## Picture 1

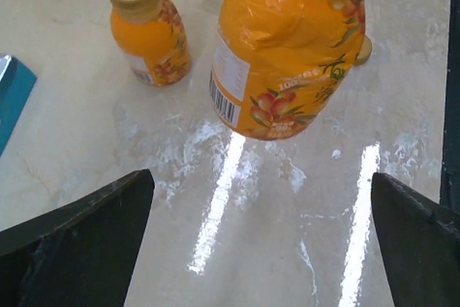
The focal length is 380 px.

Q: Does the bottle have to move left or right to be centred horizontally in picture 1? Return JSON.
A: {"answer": "right"}
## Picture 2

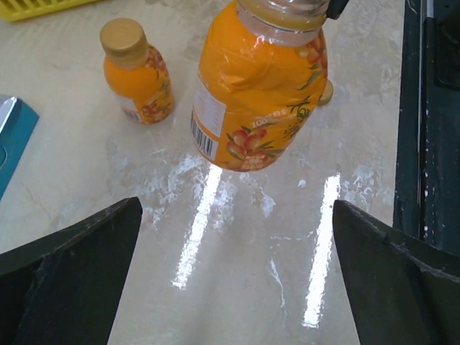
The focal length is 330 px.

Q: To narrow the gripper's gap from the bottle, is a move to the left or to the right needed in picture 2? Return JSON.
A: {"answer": "left"}
